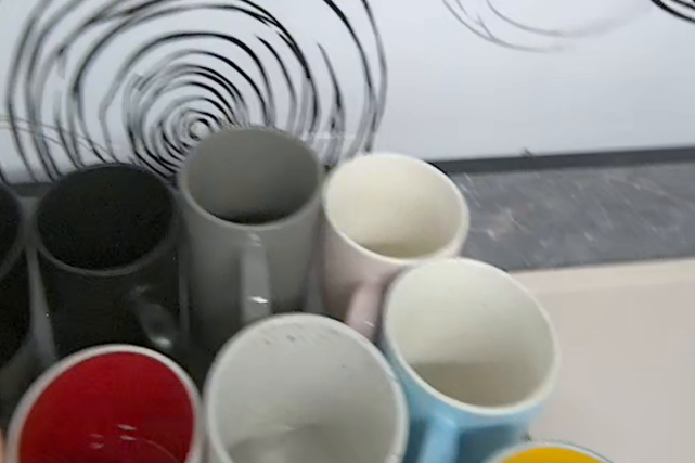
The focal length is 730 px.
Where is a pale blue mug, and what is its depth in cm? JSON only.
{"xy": [470, 326], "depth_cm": 38.7}
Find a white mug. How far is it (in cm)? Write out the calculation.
Location: (397, 218)
Endpoints: (323, 287), (436, 168)
Apparent size = sqrt((436 - 323)^2 + (287 - 168)^2) = 164 px
True size: about 9.4 cm
Depth = focal length * true size / apparent size = 730 * 9.4 / 164 = 41.8 cm
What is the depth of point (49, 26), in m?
0.521
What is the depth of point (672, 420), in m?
0.432
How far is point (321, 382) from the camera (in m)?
0.377
